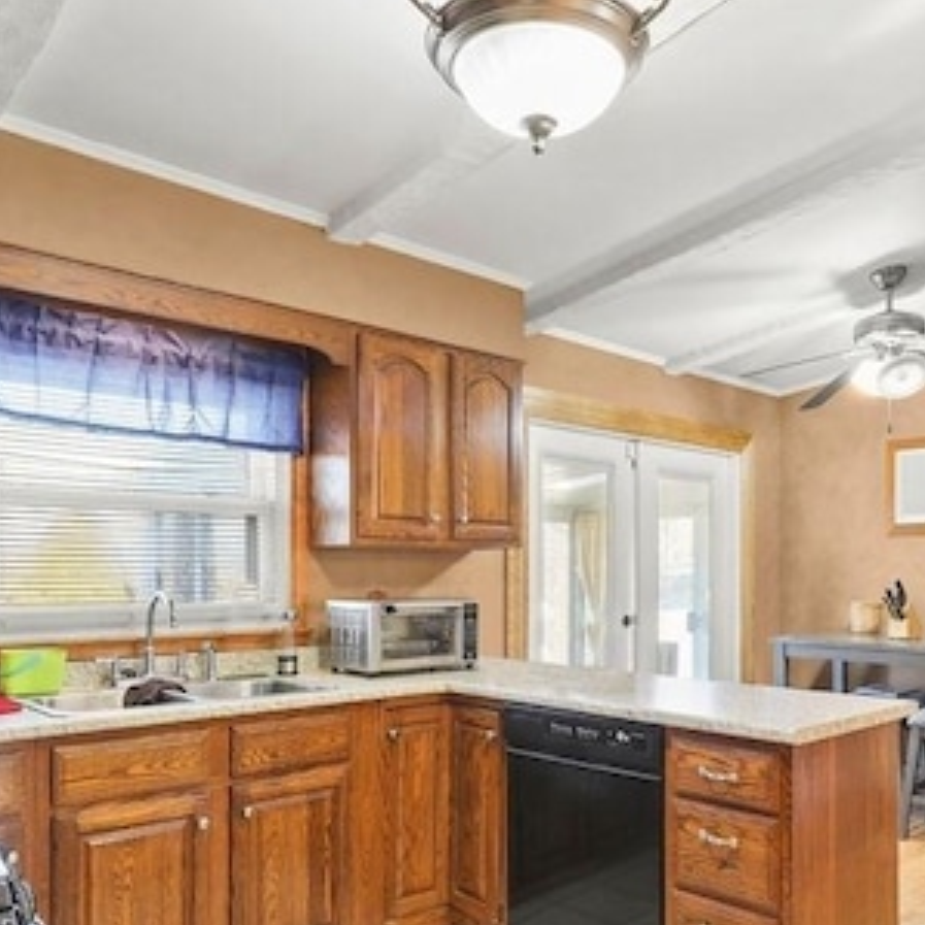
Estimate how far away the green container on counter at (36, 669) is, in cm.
277.7
